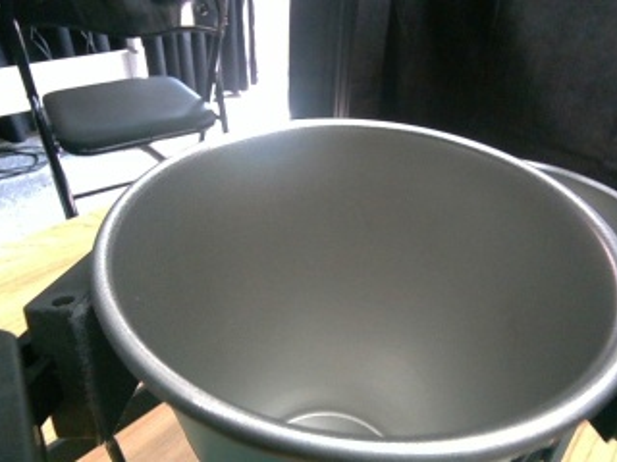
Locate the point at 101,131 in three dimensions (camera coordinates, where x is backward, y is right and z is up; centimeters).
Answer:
(-89.5, -44.9, 21.5)

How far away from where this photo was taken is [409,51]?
140.5 cm

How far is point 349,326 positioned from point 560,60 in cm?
124.0

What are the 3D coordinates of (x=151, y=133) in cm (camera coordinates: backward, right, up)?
(-95.1, -36.0, 22.3)

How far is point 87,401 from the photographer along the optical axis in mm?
69

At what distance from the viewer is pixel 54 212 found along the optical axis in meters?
1.390

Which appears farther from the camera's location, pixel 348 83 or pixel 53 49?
pixel 53 49

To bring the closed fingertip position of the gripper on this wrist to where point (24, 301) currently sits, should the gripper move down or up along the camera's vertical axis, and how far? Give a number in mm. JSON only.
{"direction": "down", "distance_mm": 39}

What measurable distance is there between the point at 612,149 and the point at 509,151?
0.857 ft

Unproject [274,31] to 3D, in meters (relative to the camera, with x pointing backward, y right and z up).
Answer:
(-2.232, -0.181, 1.069)

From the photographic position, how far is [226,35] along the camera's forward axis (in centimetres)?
211.1

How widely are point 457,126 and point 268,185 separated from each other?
140.7cm

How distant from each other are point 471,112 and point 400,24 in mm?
386

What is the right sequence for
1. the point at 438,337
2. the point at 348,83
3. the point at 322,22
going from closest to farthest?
the point at 438,337, the point at 322,22, the point at 348,83

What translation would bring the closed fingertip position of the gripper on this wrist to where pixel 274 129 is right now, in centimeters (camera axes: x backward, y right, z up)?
(1.8, -1.5, 3.1)

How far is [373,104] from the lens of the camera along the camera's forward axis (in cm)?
153.5

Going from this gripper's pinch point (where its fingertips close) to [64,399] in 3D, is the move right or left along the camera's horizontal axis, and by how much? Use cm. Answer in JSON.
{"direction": "left", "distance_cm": 4.9}

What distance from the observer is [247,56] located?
2.238 m

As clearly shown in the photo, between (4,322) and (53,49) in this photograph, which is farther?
(53,49)

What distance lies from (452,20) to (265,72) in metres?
1.318

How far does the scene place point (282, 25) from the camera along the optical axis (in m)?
2.229

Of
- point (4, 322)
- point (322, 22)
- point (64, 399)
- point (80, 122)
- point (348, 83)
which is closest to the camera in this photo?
point (64, 399)

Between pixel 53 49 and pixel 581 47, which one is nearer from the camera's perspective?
pixel 581 47

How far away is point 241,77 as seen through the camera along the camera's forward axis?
2.282 metres

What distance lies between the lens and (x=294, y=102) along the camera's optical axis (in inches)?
56.51

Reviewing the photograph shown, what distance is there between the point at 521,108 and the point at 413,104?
0.379m

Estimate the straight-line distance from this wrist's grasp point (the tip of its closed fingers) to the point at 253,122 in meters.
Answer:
1.984
